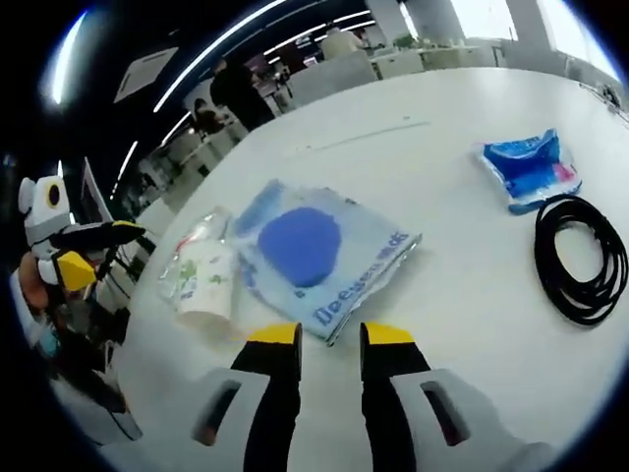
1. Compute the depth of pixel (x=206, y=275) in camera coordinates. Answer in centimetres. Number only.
16.7
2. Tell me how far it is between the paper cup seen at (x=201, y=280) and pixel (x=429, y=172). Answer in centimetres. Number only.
25.4
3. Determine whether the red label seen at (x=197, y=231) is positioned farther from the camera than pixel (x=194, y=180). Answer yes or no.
No
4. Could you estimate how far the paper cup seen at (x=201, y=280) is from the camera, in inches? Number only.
6.3
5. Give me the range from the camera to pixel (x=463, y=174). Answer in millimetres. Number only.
177
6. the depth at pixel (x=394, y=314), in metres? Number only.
0.126
